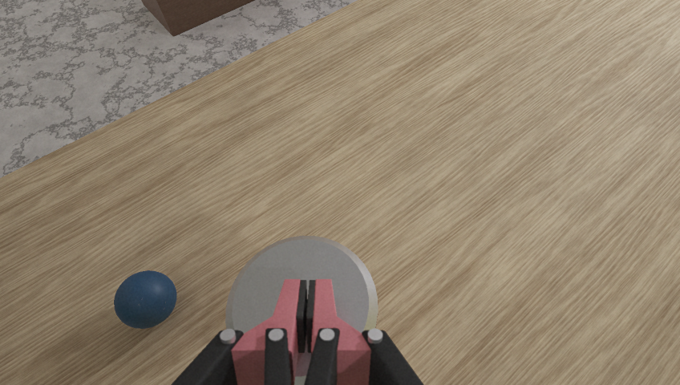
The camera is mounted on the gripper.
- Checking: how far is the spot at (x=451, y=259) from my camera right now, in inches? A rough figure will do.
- 12 inches
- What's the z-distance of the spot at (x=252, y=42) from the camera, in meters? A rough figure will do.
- 1.45 meters
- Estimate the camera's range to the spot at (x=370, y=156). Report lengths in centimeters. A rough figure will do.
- 36 centimeters
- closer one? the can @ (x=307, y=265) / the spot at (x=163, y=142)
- The can @ (x=307, y=265)
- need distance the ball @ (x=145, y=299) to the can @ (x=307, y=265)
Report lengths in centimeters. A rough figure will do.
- 15 centimeters
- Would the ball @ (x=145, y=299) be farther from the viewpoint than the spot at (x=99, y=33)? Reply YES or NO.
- NO
